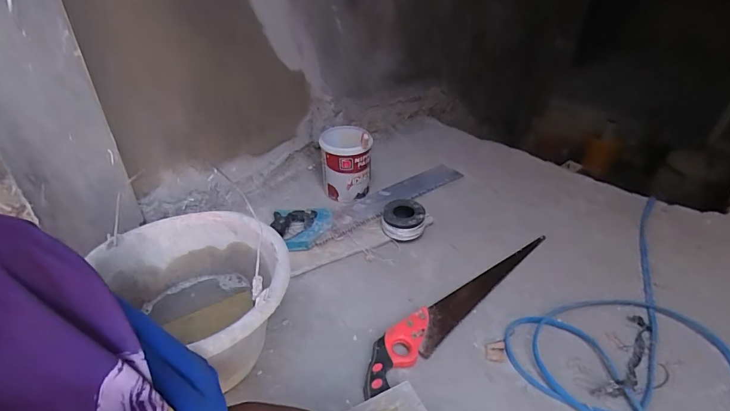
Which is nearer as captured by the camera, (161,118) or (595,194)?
(161,118)

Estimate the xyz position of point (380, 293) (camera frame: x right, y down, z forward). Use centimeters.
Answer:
(2.6, 14.9, 68.3)

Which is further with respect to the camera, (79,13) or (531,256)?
(531,256)

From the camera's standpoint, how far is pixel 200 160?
0.77m

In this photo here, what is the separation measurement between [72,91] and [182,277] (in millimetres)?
303

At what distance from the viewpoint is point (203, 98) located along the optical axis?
721 mm

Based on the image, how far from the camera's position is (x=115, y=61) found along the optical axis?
0.63 meters

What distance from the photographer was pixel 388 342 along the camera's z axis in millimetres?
588

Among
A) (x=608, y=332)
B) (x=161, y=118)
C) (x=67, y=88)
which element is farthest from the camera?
(x=161, y=118)

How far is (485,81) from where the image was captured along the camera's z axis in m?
1.45

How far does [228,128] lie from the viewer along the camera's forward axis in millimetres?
778

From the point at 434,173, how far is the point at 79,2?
2.469 ft

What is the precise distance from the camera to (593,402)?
539 mm

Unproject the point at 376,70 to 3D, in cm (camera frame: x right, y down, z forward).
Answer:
(3.0, -33.6, 101.1)

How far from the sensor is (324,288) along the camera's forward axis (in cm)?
69.3

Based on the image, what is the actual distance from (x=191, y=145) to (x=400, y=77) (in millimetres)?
576

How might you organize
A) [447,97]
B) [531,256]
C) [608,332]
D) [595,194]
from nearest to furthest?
[608,332], [531,256], [595,194], [447,97]

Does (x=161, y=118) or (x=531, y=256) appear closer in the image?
(x=161, y=118)

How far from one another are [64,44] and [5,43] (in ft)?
0.20

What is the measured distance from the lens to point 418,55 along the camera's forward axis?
106.5 centimetres

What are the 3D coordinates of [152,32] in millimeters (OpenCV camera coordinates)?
(-326, -266, 620)

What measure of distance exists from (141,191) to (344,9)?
0.54m

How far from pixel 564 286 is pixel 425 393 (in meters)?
0.33
